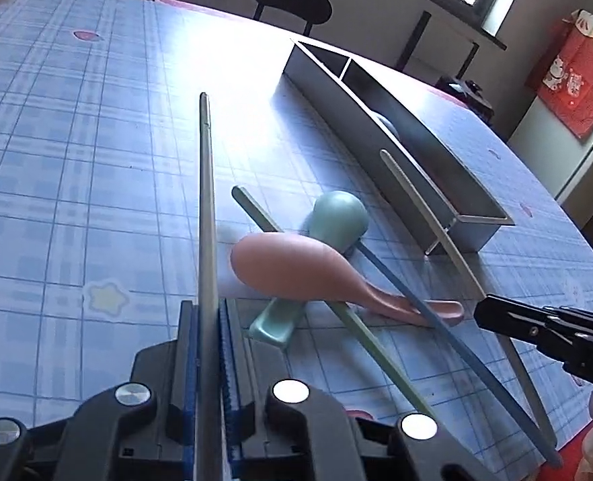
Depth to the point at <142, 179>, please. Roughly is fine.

~21 centimeters.

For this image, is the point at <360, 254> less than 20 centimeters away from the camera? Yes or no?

No.

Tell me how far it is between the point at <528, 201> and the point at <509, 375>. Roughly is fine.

~38 centimeters.

